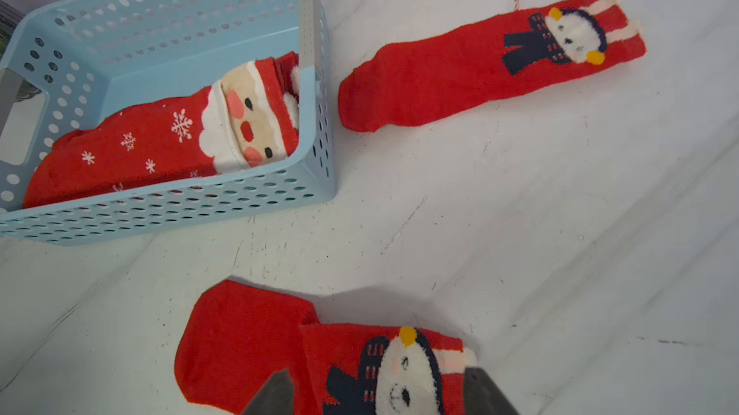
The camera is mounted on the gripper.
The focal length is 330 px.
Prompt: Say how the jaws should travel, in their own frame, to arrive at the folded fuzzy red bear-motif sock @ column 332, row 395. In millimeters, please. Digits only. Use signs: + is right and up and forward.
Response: (-26, -99, 66)

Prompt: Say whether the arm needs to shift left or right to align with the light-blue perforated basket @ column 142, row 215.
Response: left

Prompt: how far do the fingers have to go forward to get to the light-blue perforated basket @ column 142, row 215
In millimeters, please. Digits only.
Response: 161

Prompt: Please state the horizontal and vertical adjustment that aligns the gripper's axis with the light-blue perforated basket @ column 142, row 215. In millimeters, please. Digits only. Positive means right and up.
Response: (-184, -35)

